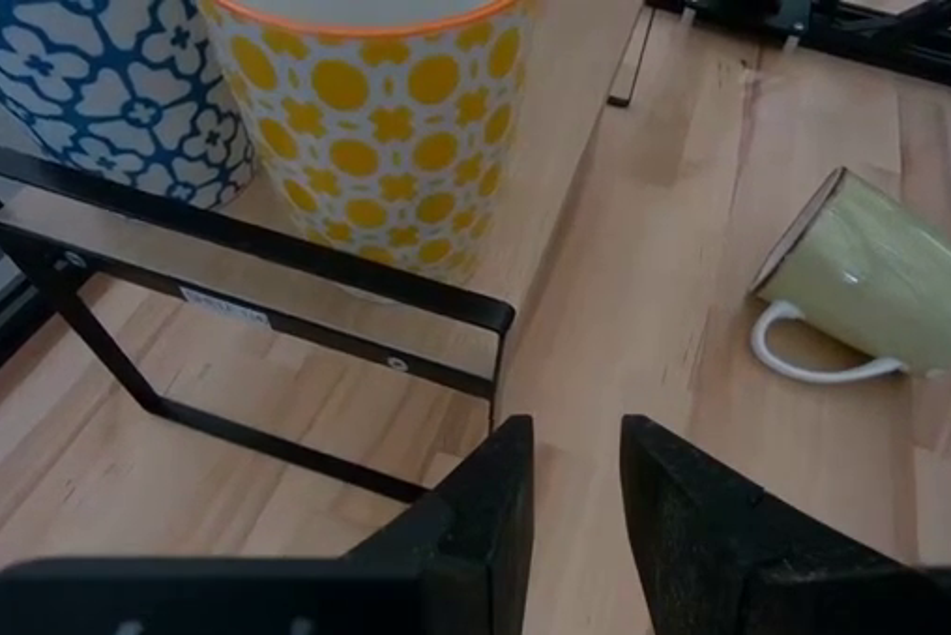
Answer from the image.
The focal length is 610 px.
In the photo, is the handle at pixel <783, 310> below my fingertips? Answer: Nope
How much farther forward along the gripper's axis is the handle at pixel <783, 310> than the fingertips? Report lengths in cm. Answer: About 27.2 cm
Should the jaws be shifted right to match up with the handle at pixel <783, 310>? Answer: Yep
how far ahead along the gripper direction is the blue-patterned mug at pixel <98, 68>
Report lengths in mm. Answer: About 86 mm
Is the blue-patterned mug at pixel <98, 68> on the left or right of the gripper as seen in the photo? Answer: Left
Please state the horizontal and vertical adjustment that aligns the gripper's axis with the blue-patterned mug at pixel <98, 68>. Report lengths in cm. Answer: Left 13.1 cm, up 7.1 cm
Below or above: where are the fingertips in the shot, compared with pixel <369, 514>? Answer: Above
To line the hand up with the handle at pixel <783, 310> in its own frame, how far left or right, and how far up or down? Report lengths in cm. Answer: Right 14.8 cm, down 5.5 cm
